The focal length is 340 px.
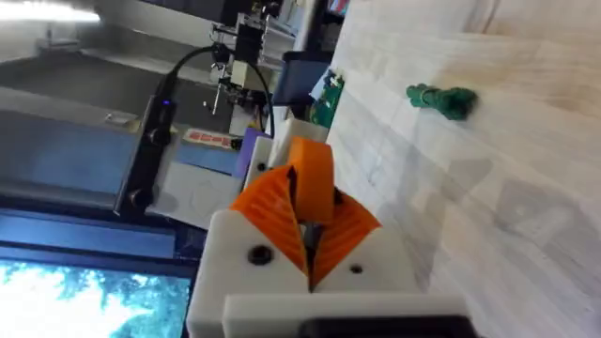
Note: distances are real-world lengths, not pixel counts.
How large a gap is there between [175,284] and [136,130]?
1.485m

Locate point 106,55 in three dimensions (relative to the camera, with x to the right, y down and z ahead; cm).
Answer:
(-407.5, -222.7, 706.3)

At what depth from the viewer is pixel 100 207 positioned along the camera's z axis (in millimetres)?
2889

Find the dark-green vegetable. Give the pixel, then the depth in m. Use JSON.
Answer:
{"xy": [441, 99], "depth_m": 0.333}

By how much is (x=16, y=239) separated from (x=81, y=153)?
771mm

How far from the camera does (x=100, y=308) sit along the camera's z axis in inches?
124.63

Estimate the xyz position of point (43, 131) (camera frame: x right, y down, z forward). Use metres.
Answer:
(-2.107, -0.258, 2.769)

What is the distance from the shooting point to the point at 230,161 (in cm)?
325.0

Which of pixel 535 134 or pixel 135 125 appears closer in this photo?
pixel 535 134

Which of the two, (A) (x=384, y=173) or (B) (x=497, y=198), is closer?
(B) (x=497, y=198)

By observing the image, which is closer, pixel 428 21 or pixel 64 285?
pixel 428 21

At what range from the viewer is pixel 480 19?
346 millimetres

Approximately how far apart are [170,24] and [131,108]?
2441mm

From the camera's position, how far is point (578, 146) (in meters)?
0.222

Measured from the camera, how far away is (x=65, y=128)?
279.3cm

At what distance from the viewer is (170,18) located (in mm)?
7219

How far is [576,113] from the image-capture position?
0.228m

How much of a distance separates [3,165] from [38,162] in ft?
0.833
